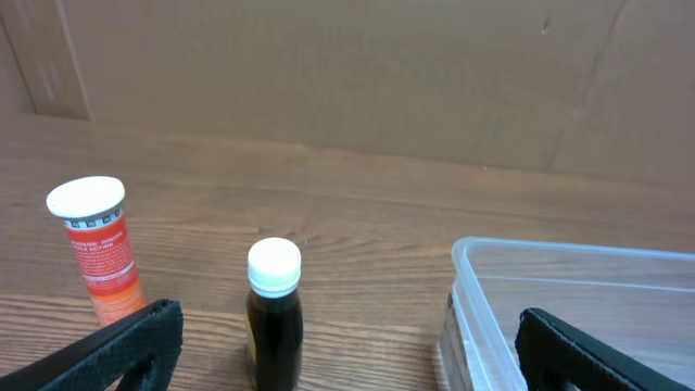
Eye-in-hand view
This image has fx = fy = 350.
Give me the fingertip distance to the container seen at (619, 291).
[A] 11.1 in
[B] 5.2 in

A

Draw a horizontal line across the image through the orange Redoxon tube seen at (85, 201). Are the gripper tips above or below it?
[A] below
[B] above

A

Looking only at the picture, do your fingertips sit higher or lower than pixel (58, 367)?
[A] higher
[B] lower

A

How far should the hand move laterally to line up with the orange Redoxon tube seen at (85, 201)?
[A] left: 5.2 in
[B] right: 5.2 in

A

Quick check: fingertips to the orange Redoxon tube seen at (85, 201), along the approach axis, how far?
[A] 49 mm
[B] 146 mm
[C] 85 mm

C

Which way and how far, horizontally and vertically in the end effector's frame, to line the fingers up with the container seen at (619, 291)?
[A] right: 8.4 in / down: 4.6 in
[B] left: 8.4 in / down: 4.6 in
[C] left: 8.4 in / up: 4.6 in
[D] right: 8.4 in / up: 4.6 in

A

